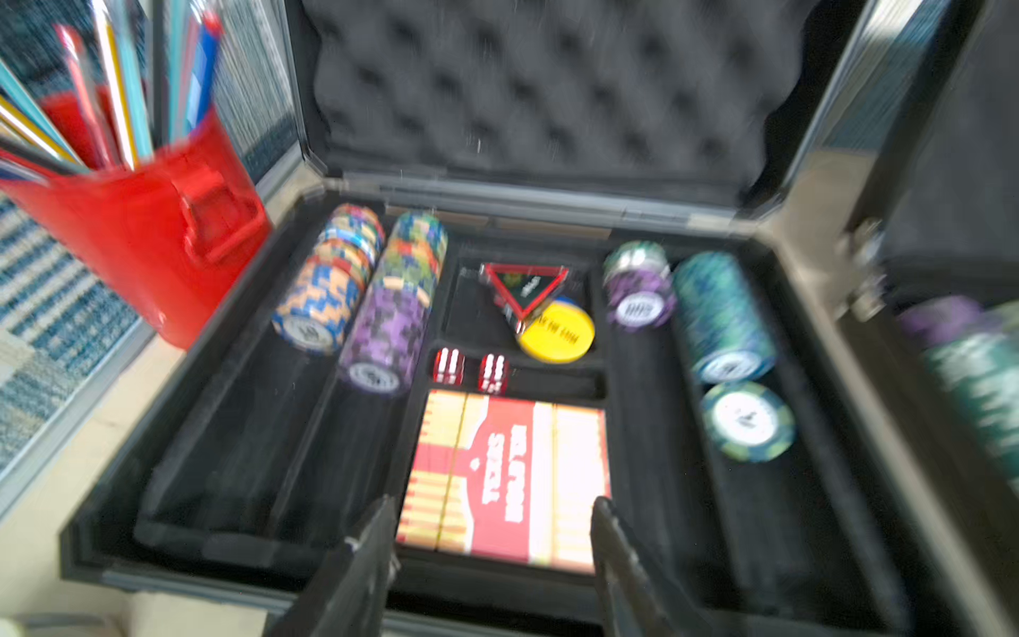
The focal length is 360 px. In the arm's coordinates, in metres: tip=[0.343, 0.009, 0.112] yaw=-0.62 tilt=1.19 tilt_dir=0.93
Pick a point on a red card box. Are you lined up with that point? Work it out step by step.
Red card box: pixel (507, 474)
Spot straight below the gripper: (484, 556)
Offset right in the image ≈ 0.010 m
Offset up in the image ≈ 0.031 m
Image right, in the arm's axes = (cos(yaw), sin(yaw)) = (cos(-0.62), sin(-0.62)) = (0.814, -0.581)
Image up, in the arm's axes = (-sin(yaw), cos(yaw)) = (0.581, 0.814)
Move = offset right · image right + offset up · image up = 0.010 · (0.814, -0.581) + 0.031 · (0.581, 0.814) = (0.026, 0.019) m
New position = tip + move = (0.343, 0.009) + (0.026, 0.019) = (0.369, 0.028) m
Length of the move = √(0.026² + 0.019²) = 0.032 m
Lined up (within 0.02 m)? 0.032 ≥ 0.02, so no
